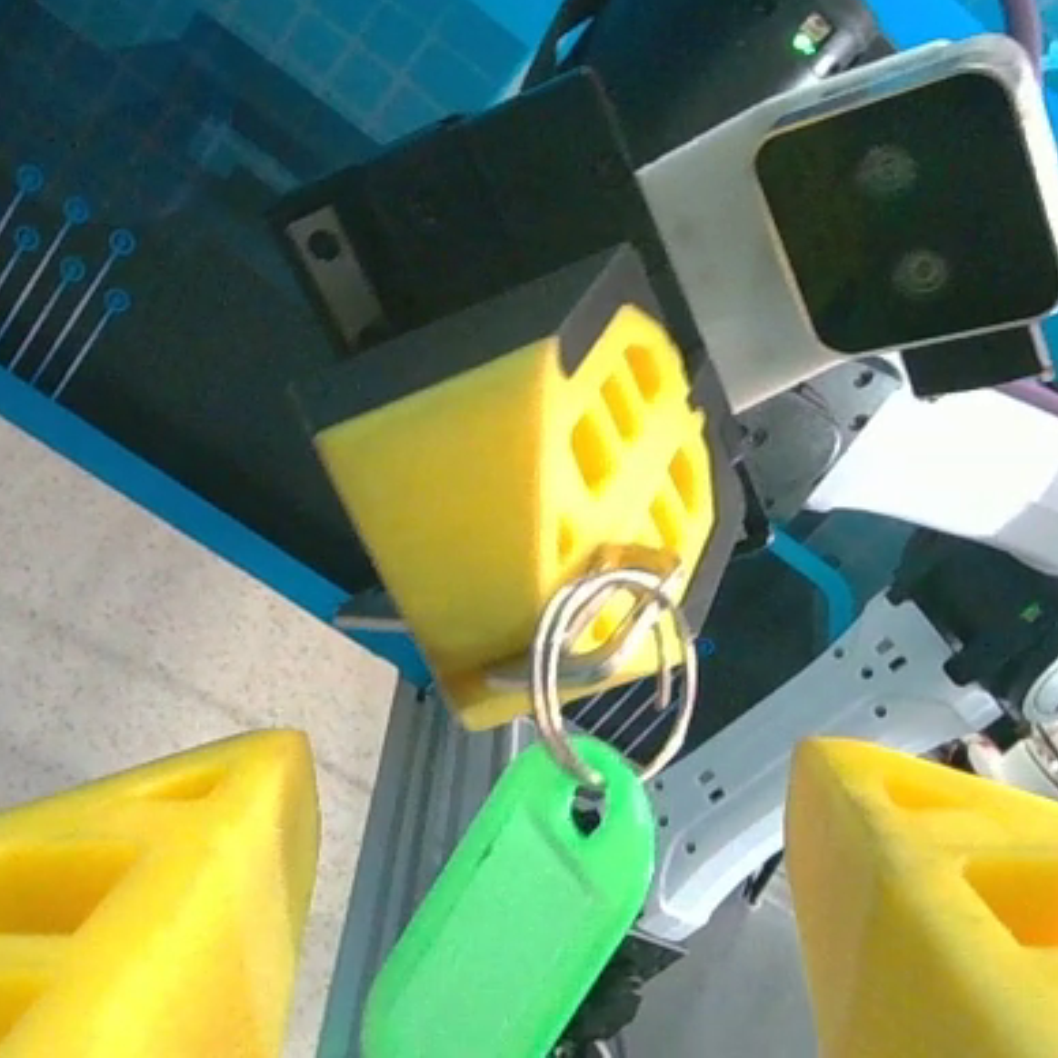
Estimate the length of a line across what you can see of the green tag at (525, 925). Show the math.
Actual span ~ 1.9 cm
Opposite edges: (442, 873), (597, 970)
Span in the image = sqrt((597 - 442)**2 + (970 - 873)**2) = 183 px
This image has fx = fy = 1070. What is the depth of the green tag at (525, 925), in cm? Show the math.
Distance = focal length * actual span / span in the image = 1070 * 1.9 / 183 = 11.1 cm
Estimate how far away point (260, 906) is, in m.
0.079
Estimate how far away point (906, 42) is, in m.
0.673
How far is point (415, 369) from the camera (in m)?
0.148
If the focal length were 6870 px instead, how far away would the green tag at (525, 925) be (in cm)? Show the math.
Distance = focal length * actual span / span in the image = 6870 * 1.9 / 183 = 71.3 cm
